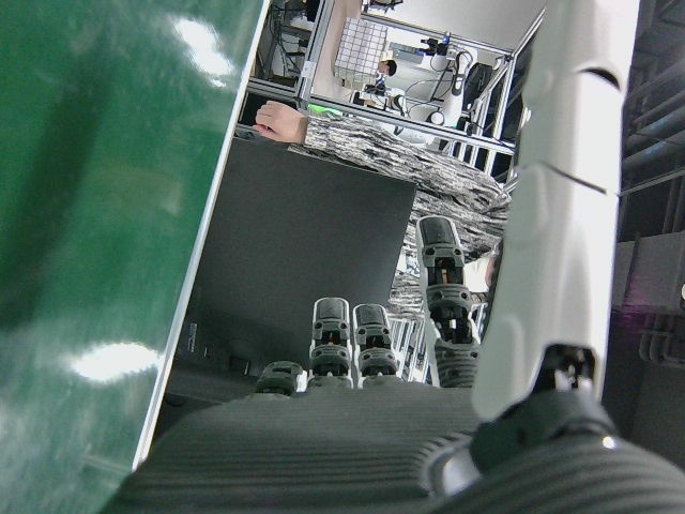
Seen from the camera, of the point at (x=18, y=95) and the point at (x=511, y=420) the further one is the point at (x=18, y=95).
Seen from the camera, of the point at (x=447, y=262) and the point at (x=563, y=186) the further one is the point at (x=447, y=262).
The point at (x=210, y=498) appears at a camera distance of 7.1cm.
